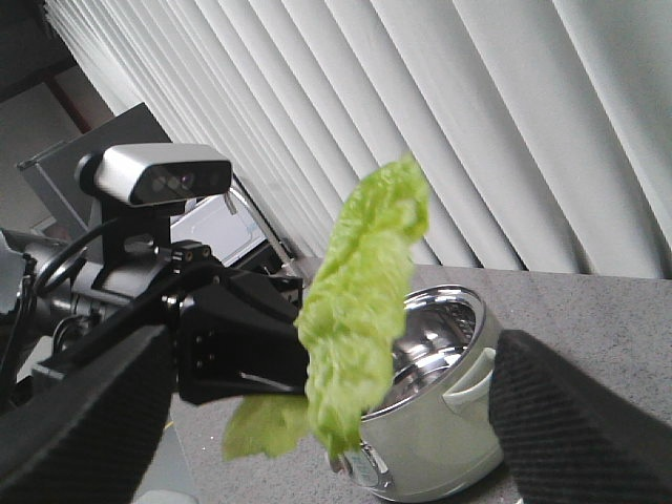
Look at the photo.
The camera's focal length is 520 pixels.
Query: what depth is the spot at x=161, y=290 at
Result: ~24.7 cm
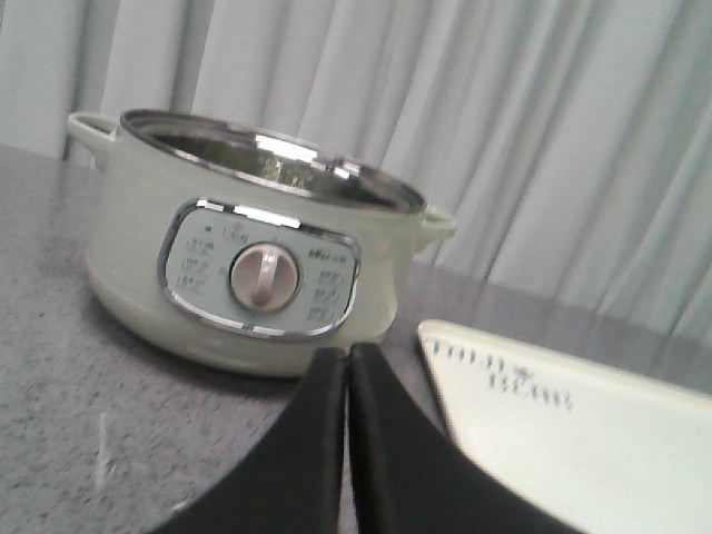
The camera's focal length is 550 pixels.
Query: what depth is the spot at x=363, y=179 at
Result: ~51.6 cm
